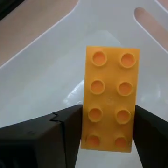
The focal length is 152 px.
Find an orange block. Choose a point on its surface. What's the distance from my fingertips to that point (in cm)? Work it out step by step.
Where the fingertips would meet: pixel (106, 111), depth: about 11.0 cm
Orange block: pixel (110, 99), depth: about 9.4 cm
Ahead = object depth - fingertip depth = 9.4 - 11.0 = -1.6 cm
Right of the fingertips: about 0.1 cm
Down from the fingertips: about -1.1 cm
Distance = sqrt(ahead^2 + right^2 + down^2) = sqrt((-1.6)^2 + 0.1^2 + (-1.1)^2) = 1.9 cm
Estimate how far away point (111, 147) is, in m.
0.094
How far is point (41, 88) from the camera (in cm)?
18.5
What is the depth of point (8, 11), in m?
0.204
